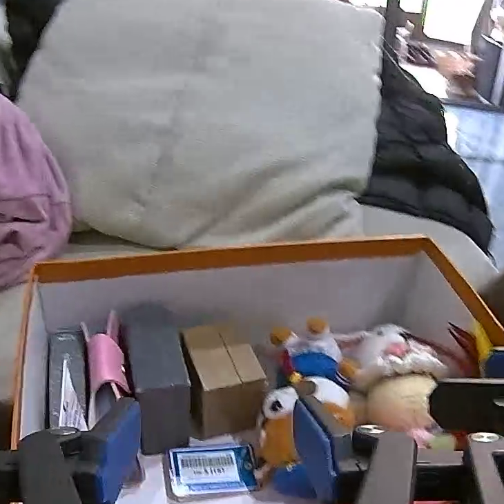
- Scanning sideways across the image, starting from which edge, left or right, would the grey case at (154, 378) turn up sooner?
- left
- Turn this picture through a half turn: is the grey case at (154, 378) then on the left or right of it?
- right
